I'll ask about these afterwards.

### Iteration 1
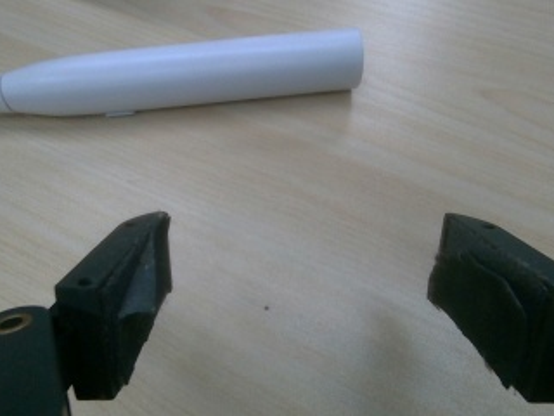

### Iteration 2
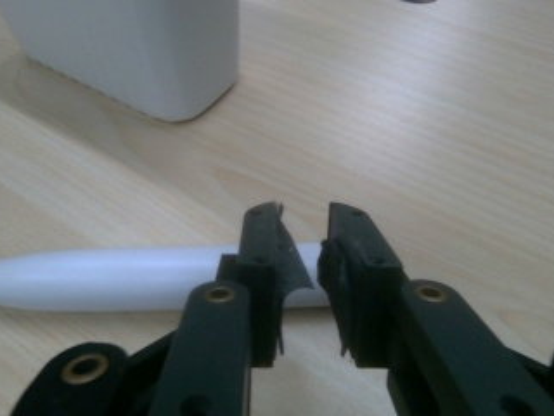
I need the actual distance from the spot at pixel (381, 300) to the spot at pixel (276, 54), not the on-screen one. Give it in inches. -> 8.8
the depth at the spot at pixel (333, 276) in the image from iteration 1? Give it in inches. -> 5.2
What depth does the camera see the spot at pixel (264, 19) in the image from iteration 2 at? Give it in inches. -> 11.3
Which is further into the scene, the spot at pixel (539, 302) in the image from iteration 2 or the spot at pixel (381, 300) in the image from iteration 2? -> spot at pixel (539, 302) in the image from iteration 2
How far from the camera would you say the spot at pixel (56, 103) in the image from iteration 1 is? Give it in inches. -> 6.1
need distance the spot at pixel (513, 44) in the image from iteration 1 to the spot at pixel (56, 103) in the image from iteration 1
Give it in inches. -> 8.6
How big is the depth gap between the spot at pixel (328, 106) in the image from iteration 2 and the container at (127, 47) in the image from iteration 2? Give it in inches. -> 2.2
